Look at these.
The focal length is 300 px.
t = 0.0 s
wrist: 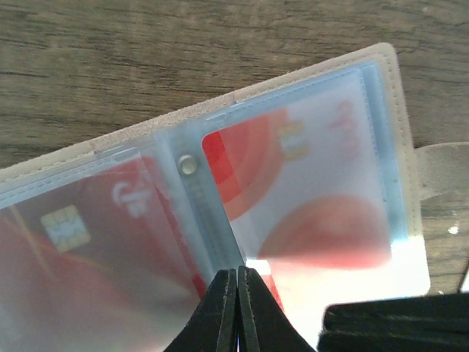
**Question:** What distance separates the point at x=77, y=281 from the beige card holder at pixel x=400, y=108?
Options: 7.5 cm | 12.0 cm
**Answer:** 12.0 cm

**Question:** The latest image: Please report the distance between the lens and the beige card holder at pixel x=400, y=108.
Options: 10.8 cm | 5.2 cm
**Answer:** 10.8 cm

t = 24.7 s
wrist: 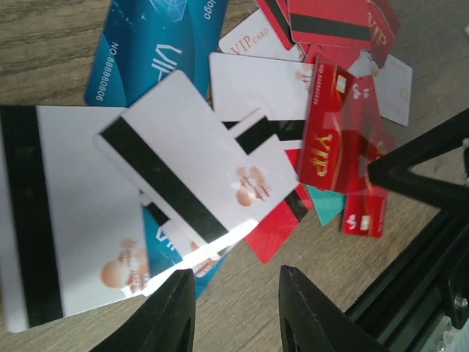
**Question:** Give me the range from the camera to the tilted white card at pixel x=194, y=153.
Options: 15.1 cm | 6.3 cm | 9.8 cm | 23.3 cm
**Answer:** 15.1 cm

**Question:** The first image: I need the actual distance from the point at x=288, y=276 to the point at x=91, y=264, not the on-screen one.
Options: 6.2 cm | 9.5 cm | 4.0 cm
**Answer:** 6.2 cm

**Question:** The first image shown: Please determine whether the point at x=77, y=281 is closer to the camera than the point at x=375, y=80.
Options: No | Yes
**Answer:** Yes

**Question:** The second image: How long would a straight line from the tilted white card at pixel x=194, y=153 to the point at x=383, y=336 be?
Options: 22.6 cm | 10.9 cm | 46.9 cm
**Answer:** 22.6 cm

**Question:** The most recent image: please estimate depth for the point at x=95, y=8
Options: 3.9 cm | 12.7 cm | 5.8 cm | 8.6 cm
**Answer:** 12.7 cm

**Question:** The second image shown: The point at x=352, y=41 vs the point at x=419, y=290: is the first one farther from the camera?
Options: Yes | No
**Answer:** No

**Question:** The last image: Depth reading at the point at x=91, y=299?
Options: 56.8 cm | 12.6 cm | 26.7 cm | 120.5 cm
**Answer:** 12.6 cm

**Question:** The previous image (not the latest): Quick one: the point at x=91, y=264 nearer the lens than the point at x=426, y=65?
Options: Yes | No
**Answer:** Yes

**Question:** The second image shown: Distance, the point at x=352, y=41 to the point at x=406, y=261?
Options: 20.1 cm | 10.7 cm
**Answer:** 20.1 cm

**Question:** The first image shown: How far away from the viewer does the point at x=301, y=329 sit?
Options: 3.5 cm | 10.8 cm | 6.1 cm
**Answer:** 10.8 cm

